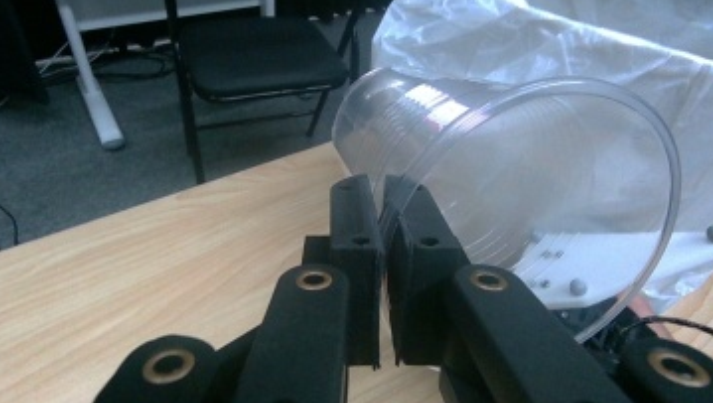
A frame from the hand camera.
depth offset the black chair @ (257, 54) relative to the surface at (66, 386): 76.0 centimeters
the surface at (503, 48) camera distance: 19.6 centimeters
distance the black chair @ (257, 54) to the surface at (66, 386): 90.1 centimeters
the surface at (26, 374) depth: 28.0 centimeters
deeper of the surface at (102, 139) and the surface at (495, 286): the surface at (102, 139)
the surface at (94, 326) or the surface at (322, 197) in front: the surface at (94, 326)
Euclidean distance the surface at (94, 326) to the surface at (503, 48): 32.8 centimeters
